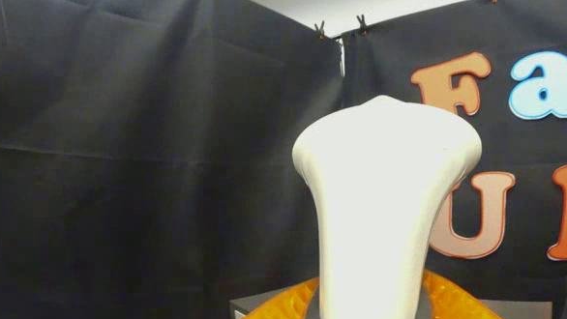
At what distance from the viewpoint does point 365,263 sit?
0.106 meters

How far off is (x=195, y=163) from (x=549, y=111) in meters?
0.999

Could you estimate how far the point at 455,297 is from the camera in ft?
0.316

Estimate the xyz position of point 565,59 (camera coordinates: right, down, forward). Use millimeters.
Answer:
(799, -338, 604)

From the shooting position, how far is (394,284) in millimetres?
99

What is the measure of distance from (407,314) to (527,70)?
97.9 centimetres

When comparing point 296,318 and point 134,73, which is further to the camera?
point 134,73

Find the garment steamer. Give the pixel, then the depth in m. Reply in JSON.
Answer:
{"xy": [379, 217], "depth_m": 0.114}

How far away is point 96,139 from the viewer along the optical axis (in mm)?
656

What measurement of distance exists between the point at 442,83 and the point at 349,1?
49.18 inches

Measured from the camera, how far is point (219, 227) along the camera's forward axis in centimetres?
84.2

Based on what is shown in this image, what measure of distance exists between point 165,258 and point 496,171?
3.123ft

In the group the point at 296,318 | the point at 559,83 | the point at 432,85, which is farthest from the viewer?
the point at 432,85

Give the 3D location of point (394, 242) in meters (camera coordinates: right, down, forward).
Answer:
(0.039, 0.036, 0.108)

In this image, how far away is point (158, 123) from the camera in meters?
0.763

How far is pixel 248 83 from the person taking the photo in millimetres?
948

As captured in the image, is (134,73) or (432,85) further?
(432,85)

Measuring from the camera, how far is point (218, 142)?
86.8 cm
